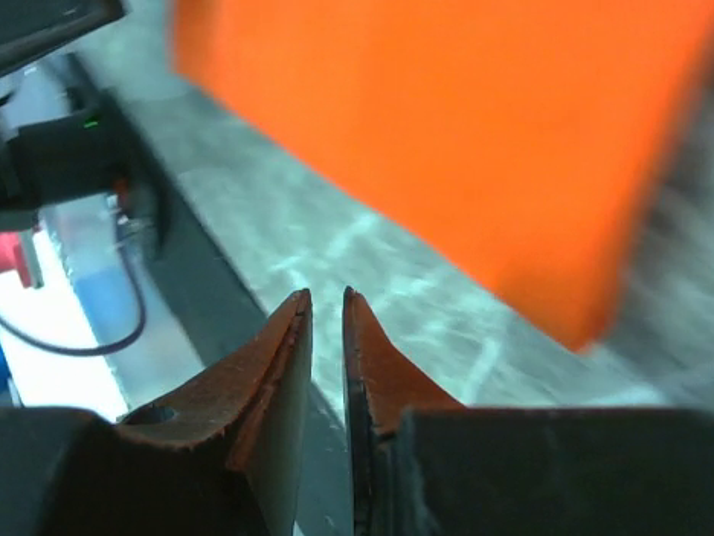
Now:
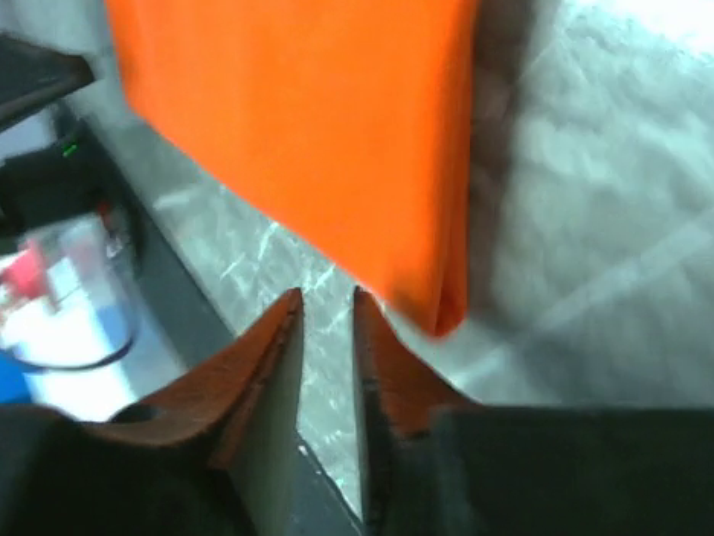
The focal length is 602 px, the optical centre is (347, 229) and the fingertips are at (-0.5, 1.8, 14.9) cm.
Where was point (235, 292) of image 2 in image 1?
[288, 288]
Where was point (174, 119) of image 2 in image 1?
[251, 93]
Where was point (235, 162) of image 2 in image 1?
[333, 146]
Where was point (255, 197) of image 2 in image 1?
[356, 188]
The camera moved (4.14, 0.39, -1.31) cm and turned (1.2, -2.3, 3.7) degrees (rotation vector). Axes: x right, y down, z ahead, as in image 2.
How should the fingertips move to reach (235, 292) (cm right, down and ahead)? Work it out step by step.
Same point in image 1: (288, 288)
Lens distortion: small
Corrected for the turn = (288, 288) rotated by (-1.2, 2.3, -3.7) degrees = (317, 303)
Shift in x = 317 - 235 = 82 px
Pixels from centre = 317 - 347 = -30 px
Depth = (focal length × move right - pixels from centre × move ahead) / shift = (602 × 4.14 - (-30) × (-1.31)) / 82 = (2492.28 - 39.3) / 82 = 2452.98 / 82 = 29.9 cm
Right of the camera = (x - centre x) × depth / focal length = (235 - 347) × 29.9 / 602 = -5.6 cm
Down from the camera = (y - centre y) × depth / focal length = (292 - 229) × 29.9 / 602 = 3.1 cm
Offset = (right, down, depth) - fingertips = (-5.6, 3.1, 29.9) - (-0.5, 1.8, 14.9) = (-5.1, 1.3, 15.0) cm
Would closing now pinch that exact spot? no
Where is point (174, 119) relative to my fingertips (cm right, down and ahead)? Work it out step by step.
Same point in image 1: (251, 93)
Lens distortion: small
Corrected for the turn = (251, 93) rotated by (-1.2, 2.3, -3.7) degrees = (268, 113)
Shift in x = 268 - 174 = 94 px
Pixels from centre = 268 - 347 = -79 px
Depth = (focal length × move right - pixels from centre × move ahead) / shift = (602 × 4.14 - (-79) × (-1.31)) / 94 = (2492.28 - 103.49) / 94 = 2388.79 / 94 = 25.4 cm
Right of the camera = (x - centre x) × depth / focal length = (174 - 347) × 25.4 / 602 = -7.3 cm
Down from the camera = (y - centre y) × depth / focal length = (119 - 229) × 25.4 / 602 = -4.6 cm
Offset = (right, down, depth) - fingertips = (-7.3, -4.6, 25.4) - (-0.5, 1.8, 14.9) = (-6.8, -6.4, 10.5) cm
Would closing now pinch that exact spot? no
